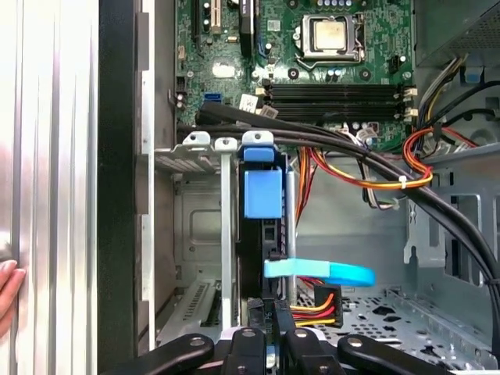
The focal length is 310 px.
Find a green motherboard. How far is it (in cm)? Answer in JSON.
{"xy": [212, 66], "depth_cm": 31.5}
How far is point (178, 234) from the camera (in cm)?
32.0
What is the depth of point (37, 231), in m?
0.325
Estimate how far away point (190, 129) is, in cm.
28.5
